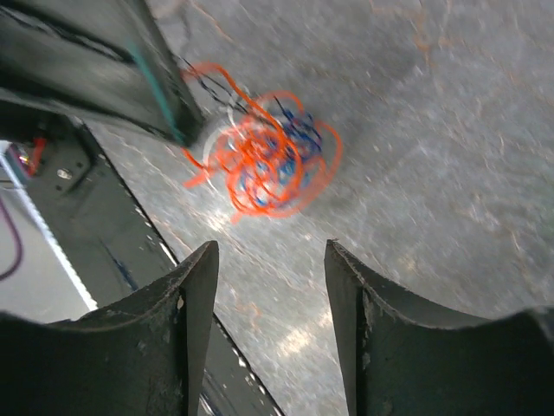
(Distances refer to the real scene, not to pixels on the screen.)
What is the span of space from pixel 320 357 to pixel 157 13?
0.374 metres

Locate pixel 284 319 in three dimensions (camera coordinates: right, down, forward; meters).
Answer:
(0.008, 0.103, 0.316)

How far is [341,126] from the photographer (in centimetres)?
29.2

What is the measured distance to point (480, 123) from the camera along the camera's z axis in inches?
10.23

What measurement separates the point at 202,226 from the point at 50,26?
247 millimetres

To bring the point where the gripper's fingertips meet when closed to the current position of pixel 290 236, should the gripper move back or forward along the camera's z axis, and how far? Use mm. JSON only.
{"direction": "forward", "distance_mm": 161}

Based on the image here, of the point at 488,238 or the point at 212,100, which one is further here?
the point at 212,100

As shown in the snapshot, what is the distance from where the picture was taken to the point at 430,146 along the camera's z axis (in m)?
0.271

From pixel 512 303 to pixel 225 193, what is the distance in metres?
0.257

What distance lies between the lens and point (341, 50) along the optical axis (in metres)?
0.289

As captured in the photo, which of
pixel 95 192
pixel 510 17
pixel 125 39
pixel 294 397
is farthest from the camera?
pixel 95 192

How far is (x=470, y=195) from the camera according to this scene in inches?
10.40

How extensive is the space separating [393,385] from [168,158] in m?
0.322

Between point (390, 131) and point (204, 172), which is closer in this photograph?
point (390, 131)

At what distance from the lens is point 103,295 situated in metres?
0.375

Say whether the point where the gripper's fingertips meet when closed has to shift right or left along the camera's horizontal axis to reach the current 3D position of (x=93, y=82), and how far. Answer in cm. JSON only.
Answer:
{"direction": "left", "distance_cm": 5.9}

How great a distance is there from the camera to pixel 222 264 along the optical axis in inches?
13.10

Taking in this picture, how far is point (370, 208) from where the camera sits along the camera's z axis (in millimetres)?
288

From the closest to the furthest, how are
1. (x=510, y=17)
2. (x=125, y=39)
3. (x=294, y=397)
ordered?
(x=125, y=39), (x=510, y=17), (x=294, y=397)

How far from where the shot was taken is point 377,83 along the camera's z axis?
0.282 meters

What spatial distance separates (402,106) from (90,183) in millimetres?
331

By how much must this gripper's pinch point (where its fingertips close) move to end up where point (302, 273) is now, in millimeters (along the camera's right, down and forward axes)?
(27, 41, 159)

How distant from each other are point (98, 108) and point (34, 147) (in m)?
0.347

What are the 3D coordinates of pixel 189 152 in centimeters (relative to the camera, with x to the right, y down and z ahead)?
(-8.6, -5.6, 33.9)

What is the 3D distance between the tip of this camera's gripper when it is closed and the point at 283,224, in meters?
0.163

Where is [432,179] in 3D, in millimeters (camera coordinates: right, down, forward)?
(127, -23, 272)

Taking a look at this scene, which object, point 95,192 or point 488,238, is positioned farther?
point 95,192
